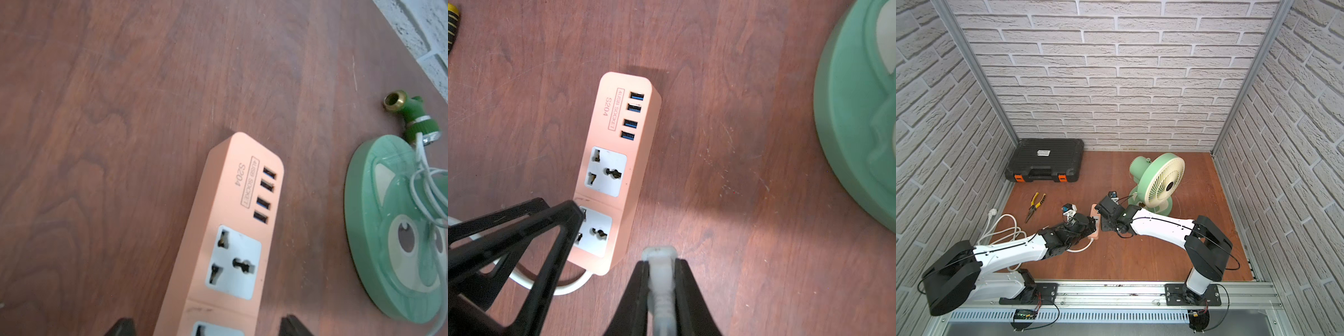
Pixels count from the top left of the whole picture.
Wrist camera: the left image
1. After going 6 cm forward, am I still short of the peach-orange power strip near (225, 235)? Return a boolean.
False
